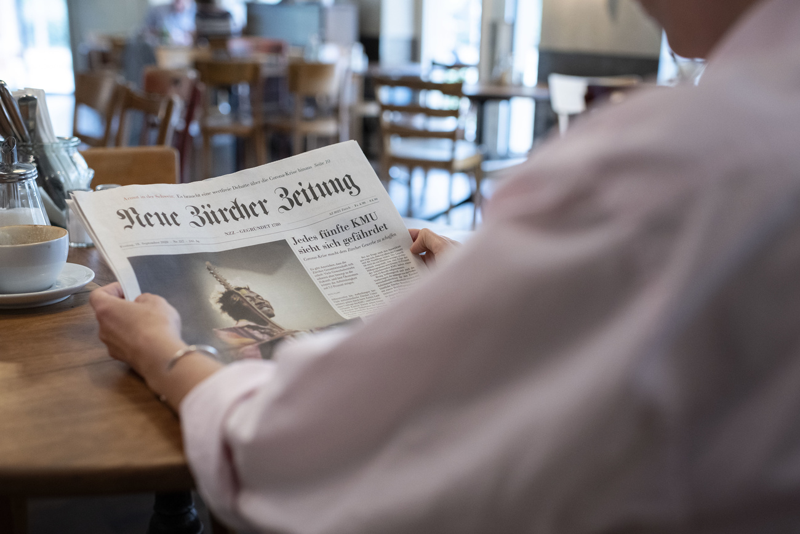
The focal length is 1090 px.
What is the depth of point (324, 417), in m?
1.10
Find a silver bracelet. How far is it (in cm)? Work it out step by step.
Pixel: (189, 350)
Endpoints: (167, 363), (216, 349)
Size in pixels = sqrt((216 - 167)^2 + (363 - 349)^2) = 51 px
Actual size ≈ 5.8 cm
Distance from the camera = focal length * actual size / size in pixels = 1090 * 5.8 / 51 = 124.0 cm
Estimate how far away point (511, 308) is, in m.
1.07
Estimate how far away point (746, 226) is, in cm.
105.6
